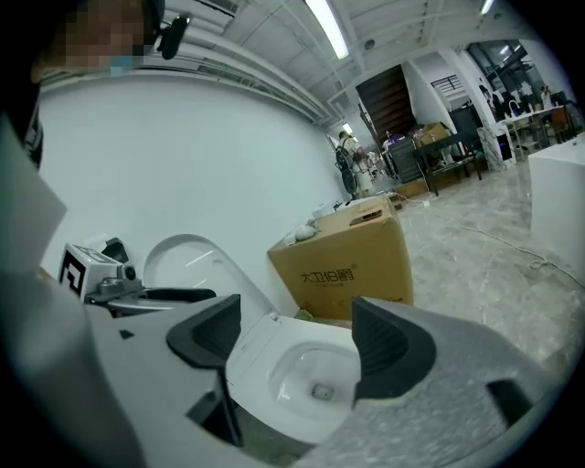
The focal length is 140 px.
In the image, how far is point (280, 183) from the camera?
1.345 m

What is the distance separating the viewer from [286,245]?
0.881 m

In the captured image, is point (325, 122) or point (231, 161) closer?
point (231, 161)

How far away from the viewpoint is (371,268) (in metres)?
0.592

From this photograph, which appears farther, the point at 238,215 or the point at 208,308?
the point at 238,215

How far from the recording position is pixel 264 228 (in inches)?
41.22

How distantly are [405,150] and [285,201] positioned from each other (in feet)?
9.052

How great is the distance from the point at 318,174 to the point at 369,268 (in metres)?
1.924

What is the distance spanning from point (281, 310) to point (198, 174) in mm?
1106

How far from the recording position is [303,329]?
0.437 meters

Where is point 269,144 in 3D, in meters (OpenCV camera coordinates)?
(-0.287, -0.962, 1.404)

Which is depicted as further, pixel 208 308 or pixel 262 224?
pixel 262 224

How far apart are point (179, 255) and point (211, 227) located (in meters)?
0.322

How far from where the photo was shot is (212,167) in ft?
2.738

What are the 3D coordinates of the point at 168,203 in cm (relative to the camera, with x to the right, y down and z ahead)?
(-67.8, -14.2, 58.3)

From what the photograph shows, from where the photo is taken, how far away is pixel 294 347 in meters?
0.394

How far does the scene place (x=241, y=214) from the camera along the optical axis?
0.927 m

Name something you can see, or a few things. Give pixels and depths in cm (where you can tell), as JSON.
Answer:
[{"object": "raised lid", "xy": [186, 265], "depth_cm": 45.2}, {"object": "bowl", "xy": [307, 375]}]
